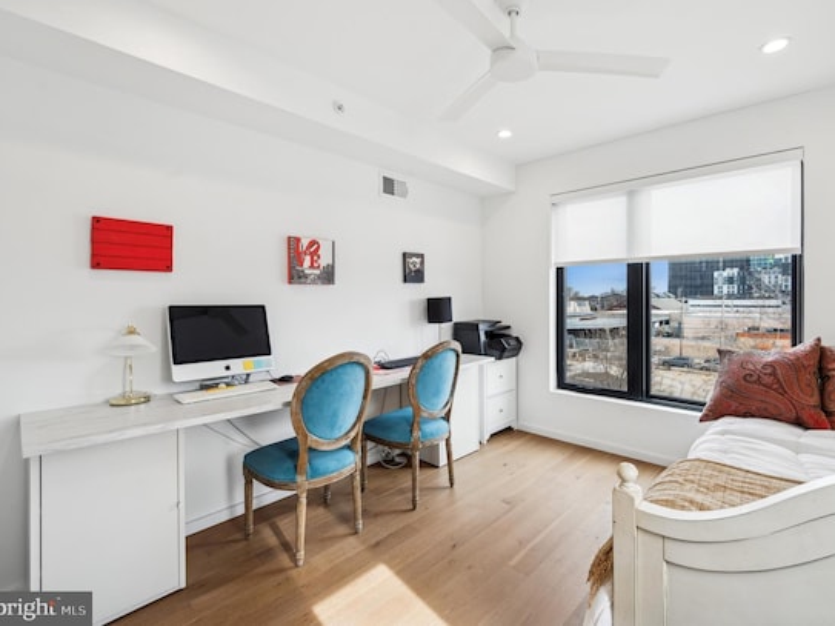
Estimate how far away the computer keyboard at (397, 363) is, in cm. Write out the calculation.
Endpoints: (376, 363), (418, 358)
True span: about 33.0 cm
Apparent span = sqrt((418 - 376)^2 + (363 - 358)^2) = 42 px
Focal length: about 410 px
Distance from the camera = focal length * true span / apparent span = 410 * 33.0 / 42 = 322.1 cm
